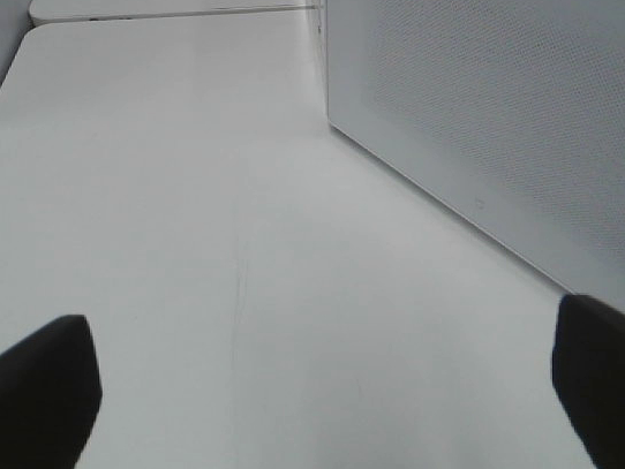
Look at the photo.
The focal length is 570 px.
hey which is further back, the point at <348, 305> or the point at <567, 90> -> The point at <348, 305>.
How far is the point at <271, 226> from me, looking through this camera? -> Around 18.3in.
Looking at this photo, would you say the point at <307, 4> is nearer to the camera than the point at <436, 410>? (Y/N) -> N.
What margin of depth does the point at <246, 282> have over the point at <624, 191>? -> Around 4.2in.
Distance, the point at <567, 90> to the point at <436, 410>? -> Around 8.2in.
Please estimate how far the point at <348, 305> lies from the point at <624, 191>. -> Around 7.6in.
